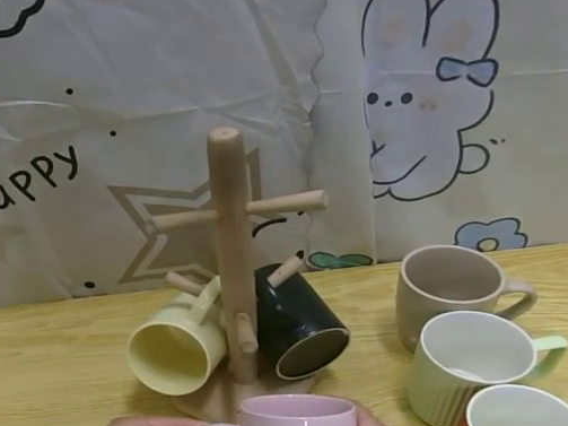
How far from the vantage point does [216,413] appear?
0.51 metres

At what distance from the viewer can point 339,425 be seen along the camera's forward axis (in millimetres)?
374

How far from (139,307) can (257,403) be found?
0.33 m

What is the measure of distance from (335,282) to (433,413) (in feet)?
0.76

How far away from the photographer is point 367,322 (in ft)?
2.12

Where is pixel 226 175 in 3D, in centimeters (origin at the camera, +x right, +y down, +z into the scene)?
(-3.9, -2.8, 38.7)

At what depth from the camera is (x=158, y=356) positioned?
464mm

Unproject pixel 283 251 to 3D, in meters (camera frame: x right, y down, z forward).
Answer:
(-0.002, 0.051, 0.683)

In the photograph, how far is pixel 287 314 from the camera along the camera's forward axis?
1.602 feet

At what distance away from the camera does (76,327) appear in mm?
631

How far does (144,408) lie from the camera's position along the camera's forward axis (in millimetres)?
521

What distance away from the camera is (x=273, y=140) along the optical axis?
1.926 feet

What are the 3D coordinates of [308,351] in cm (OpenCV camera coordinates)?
(2.2, 13.9, 50.7)

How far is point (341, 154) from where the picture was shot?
61.8 cm
